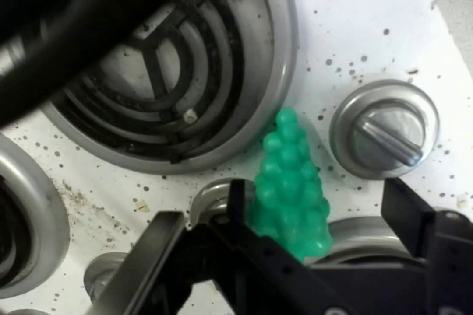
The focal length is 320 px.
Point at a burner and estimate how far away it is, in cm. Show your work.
Position in the image: (169, 127)
Endpoints: (143, 26), (244, 148)
Apparent size = √((244 - 143)² + (148 - 26)²) = 158 px
Physical size ≈ 7.3 cm
Depth = focal length · physical size / apparent size = 320 · 7.3 / 158 = 14.8 cm
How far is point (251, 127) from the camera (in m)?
0.157
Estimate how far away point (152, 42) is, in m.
0.147
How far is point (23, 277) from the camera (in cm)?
20.8
